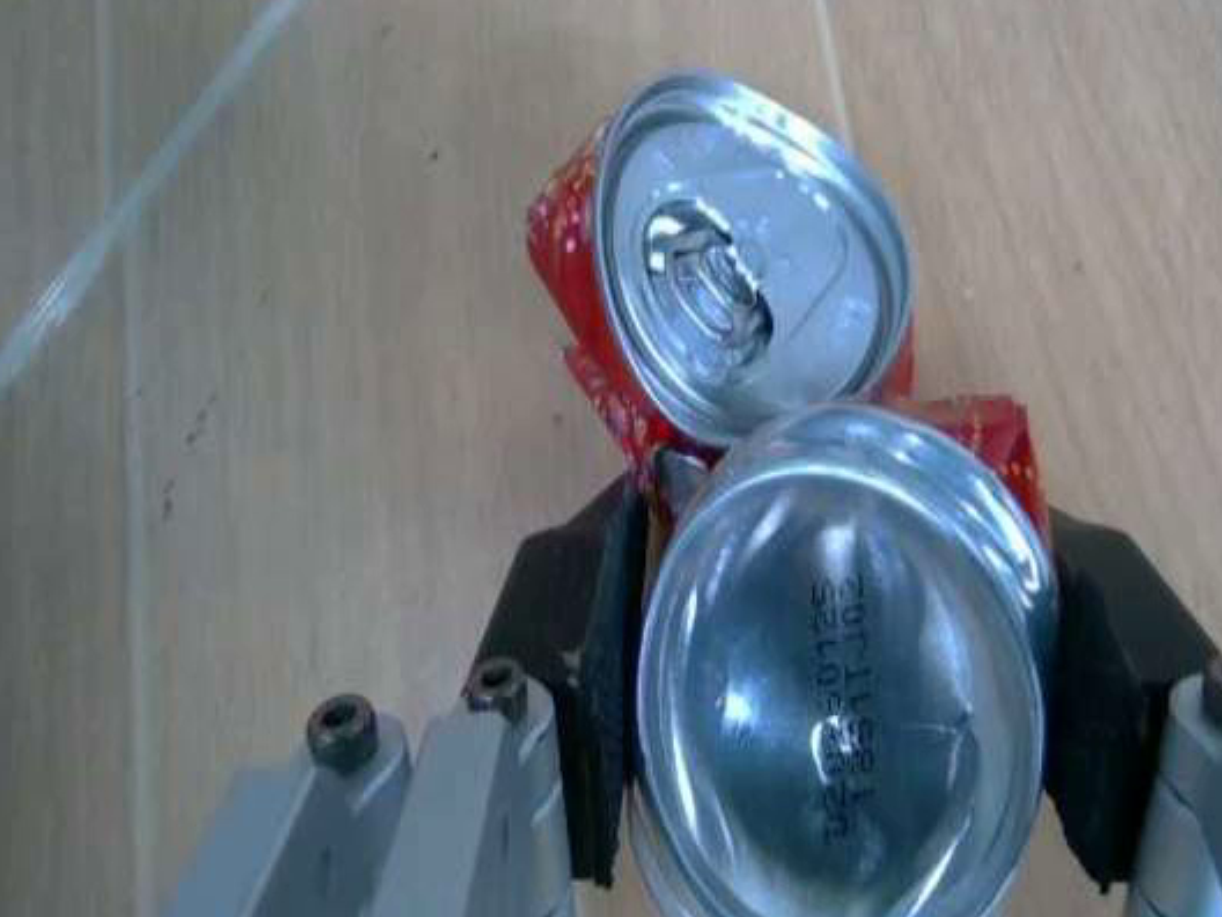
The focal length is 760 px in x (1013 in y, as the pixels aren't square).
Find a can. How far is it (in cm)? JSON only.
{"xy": [720, 255], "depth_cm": 13.1}
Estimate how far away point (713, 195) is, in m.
0.13
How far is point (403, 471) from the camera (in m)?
0.16
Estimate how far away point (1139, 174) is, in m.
0.18
